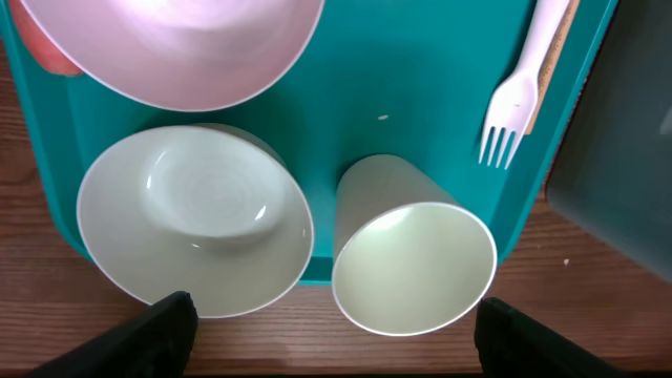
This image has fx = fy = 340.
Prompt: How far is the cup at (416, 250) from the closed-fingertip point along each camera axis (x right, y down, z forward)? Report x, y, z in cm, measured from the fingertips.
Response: (4.9, 0.3, 11.0)

